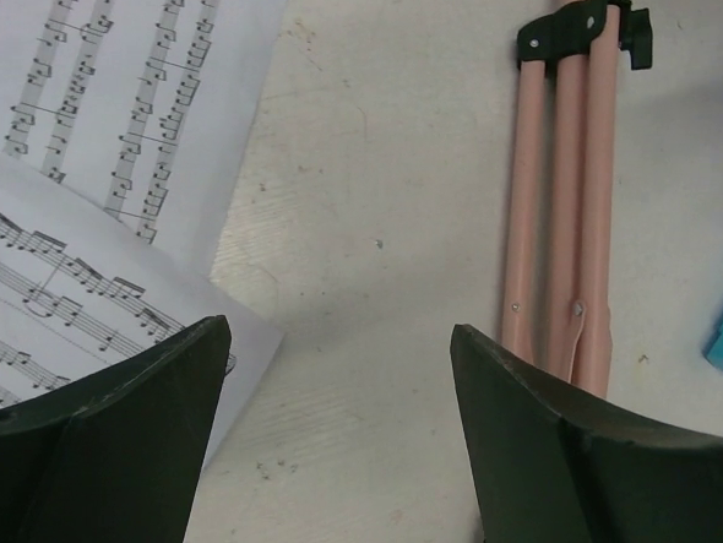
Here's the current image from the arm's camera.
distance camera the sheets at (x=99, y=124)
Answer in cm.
approx. 24.6 centimetres
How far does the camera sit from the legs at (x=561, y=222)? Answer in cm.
approx. 27.0 centimetres
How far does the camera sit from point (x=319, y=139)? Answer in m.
approx. 0.271 metres
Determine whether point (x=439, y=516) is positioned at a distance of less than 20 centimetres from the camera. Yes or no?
no
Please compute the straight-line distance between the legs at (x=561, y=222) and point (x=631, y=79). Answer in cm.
approx. 12.6 centimetres
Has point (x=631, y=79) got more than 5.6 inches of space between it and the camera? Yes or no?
yes
